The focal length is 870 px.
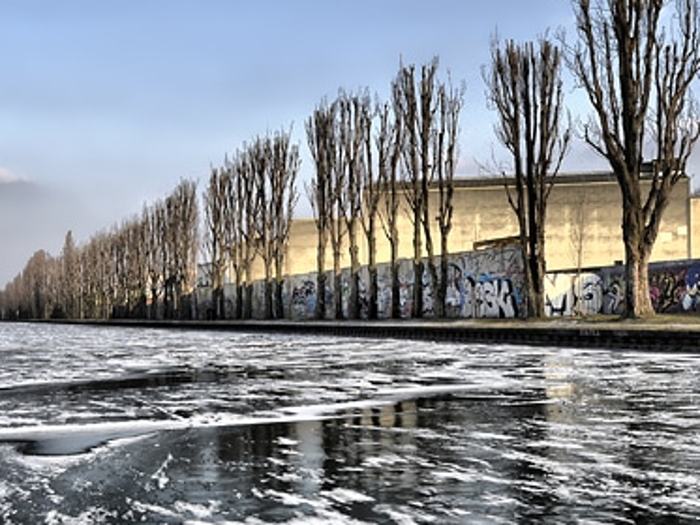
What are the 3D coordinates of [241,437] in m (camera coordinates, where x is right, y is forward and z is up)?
(-1.00, 7.94, -1.62)

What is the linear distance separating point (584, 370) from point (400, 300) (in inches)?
1313

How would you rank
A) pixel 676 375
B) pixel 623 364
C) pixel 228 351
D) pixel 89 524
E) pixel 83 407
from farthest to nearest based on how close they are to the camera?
pixel 228 351 → pixel 623 364 → pixel 676 375 → pixel 83 407 → pixel 89 524

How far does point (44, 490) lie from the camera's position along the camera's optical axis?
5643 millimetres

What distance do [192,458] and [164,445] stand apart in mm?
748

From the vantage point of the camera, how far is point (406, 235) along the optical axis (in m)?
59.2

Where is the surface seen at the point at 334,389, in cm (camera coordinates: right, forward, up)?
(-23, 1270, -185)

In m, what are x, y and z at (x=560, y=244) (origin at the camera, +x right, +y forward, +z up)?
(12.89, 55.77, 1.05)

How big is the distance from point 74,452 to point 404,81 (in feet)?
129

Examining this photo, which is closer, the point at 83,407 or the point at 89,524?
the point at 89,524

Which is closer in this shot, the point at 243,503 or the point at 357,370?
the point at 243,503

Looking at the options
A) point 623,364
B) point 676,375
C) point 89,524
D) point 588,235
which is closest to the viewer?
point 89,524

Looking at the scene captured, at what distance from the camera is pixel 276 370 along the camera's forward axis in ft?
54.4

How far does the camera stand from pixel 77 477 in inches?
240

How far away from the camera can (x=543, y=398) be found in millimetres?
11010

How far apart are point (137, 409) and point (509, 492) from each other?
590 cm

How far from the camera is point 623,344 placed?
849 inches

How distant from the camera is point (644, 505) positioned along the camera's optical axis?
17.2ft

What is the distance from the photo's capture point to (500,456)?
6.95 meters

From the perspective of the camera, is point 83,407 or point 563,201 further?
point 563,201

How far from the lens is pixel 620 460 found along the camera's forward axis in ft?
22.3

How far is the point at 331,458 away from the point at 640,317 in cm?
2277

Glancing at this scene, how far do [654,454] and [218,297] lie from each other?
192ft
